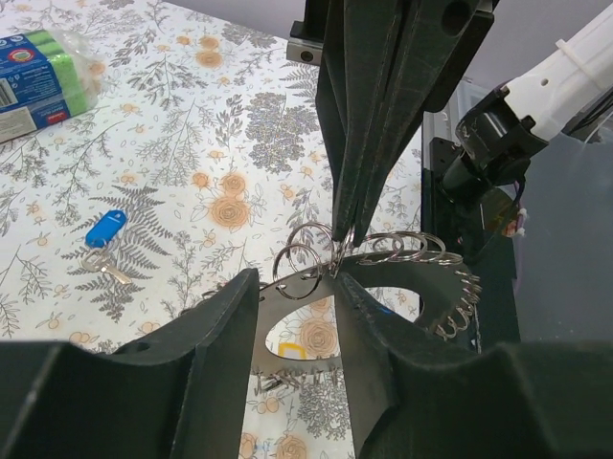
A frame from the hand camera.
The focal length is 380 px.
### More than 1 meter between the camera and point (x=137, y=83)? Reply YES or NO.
NO

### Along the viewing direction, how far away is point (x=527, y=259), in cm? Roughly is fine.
around 50 centimeters

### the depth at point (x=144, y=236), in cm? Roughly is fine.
around 39 centimeters

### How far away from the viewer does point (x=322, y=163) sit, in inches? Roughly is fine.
around 20 inches

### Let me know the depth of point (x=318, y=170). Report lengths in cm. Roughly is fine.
around 50 centimeters

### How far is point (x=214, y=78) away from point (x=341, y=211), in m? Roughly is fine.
around 0.48 meters

